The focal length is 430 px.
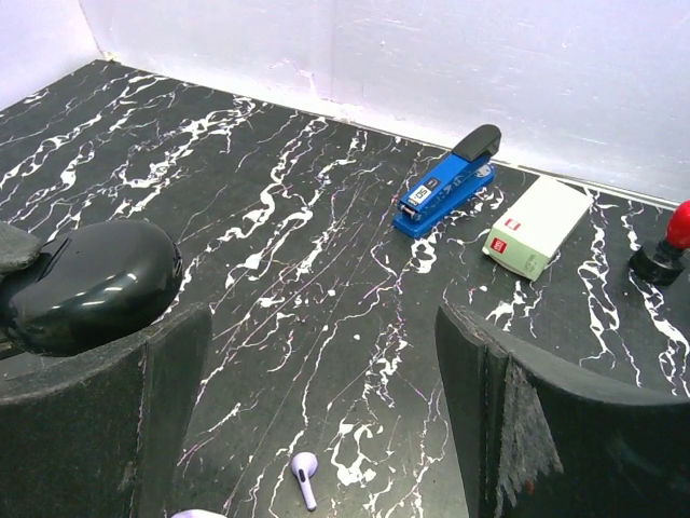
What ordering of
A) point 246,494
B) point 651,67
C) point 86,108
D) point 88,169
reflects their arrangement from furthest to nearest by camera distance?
point 86,108 > point 88,169 > point 651,67 > point 246,494

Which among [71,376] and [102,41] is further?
[102,41]

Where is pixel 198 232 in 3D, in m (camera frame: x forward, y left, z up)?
(0.413, 0.143, 0.030)

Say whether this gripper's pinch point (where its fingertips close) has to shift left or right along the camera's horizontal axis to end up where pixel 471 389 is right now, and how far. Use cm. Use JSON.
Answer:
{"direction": "right", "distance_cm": 4.1}

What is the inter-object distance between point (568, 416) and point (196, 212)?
1.368 feet

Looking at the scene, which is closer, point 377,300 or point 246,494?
point 246,494

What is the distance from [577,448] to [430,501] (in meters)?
0.239

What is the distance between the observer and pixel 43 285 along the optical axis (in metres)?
0.110

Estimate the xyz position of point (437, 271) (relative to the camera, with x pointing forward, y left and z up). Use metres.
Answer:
(0.393, -0.084, -0.008)

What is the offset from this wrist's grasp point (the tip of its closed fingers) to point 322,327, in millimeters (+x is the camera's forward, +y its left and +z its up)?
(199, 11, -36)

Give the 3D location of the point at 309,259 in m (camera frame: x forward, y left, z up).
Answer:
(0.396, 0.033, 0.003)

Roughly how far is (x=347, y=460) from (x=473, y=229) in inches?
10.14

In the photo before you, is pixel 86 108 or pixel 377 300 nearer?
pixel 377 300

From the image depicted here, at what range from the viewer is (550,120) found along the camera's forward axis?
1.577 ft

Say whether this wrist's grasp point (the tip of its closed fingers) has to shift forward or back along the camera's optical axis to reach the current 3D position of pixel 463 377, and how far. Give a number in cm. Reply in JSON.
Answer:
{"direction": "back", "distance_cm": 3.2}

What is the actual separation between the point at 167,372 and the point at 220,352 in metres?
0.230

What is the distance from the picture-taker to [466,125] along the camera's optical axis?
20.57 inches

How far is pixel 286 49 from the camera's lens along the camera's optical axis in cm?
55.1

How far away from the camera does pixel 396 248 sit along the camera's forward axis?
1.342 ft

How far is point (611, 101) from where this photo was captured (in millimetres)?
443

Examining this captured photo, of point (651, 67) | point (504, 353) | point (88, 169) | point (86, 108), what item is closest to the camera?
point (504, 353)

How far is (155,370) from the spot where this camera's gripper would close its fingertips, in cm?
6.1

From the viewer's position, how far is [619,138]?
18.35 inches

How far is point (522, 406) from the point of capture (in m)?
0.082

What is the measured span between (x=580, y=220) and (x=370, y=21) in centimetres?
31.9

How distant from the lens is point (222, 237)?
41.0 centimetres

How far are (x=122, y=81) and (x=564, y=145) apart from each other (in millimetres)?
598
